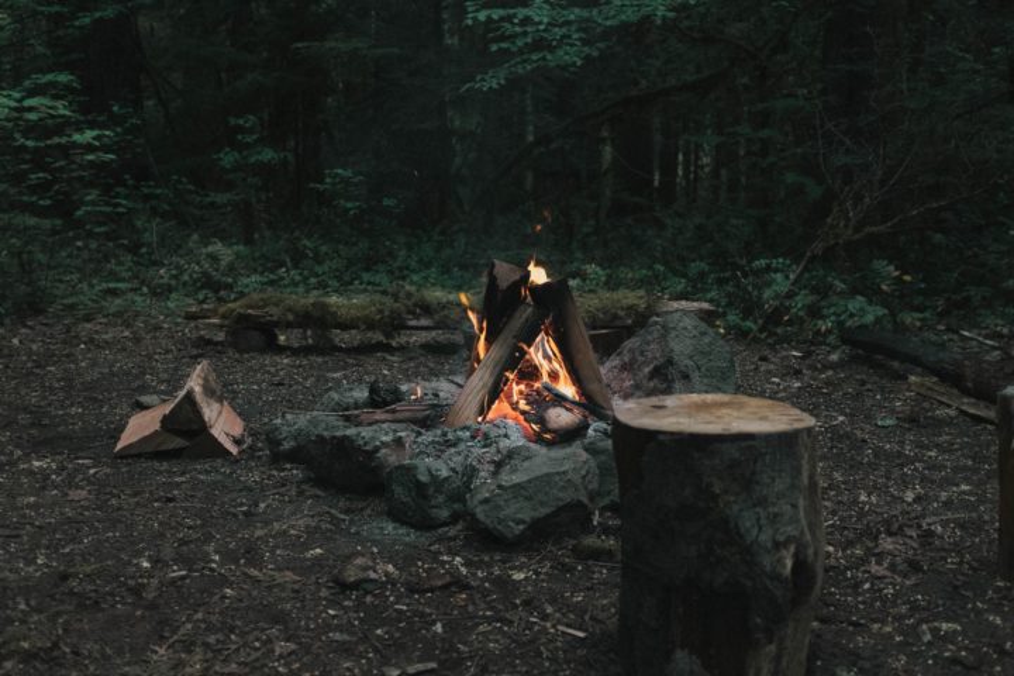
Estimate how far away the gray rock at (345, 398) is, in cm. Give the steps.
Opposite edges: (315, 408), (368, 398)
True span ~ 37.3 cm
Span in the image = sqrt((368 - 315)**2 + (408 - 398)**2) = 54 px
Focal length ~ 840 px
Depth = focal length * true span / span in the image = 840 * 37.3 / 54 = 580.2 cm
